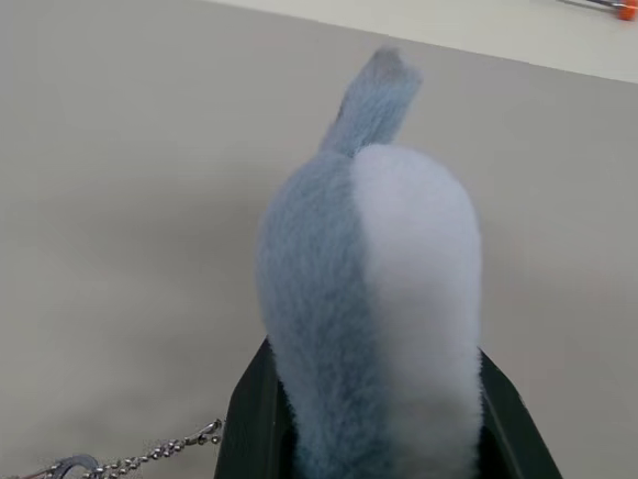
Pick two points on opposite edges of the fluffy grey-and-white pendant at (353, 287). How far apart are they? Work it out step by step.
Real size ≈ 3.4 cm
Endpoints: (258, 287), (480, 287)
Apparent size = 480 - 258 = 222 px
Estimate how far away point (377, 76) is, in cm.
7.8
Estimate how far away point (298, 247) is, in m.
0.06
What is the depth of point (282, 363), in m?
0.06
